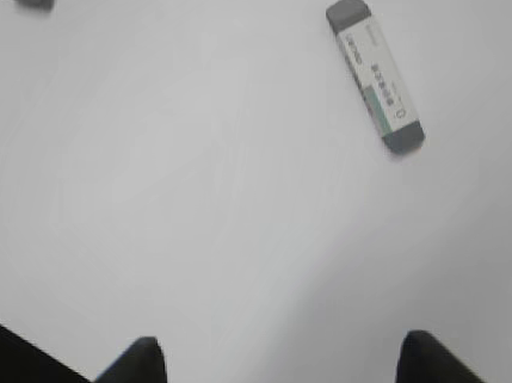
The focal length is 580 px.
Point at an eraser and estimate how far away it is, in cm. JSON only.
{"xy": [355, 26], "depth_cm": 23.1}
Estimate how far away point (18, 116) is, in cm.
24.3
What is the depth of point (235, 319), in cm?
25.4
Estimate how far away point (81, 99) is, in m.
0.243
